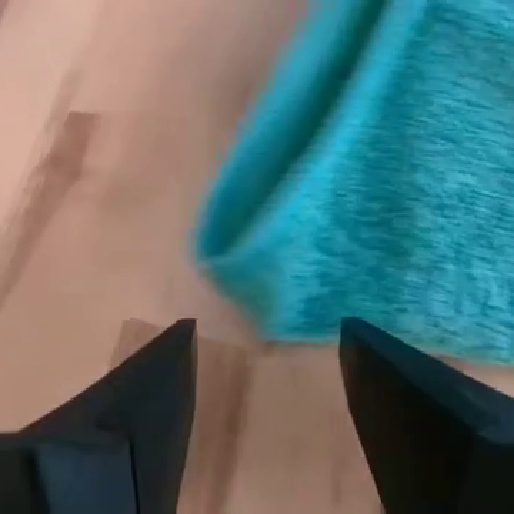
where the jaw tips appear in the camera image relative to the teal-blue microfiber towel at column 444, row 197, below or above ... Below.
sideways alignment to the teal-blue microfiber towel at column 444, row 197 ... Right 4.7 centimeters.
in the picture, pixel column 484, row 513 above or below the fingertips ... Below.
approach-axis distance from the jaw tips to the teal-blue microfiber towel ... 2.6 centimeters.
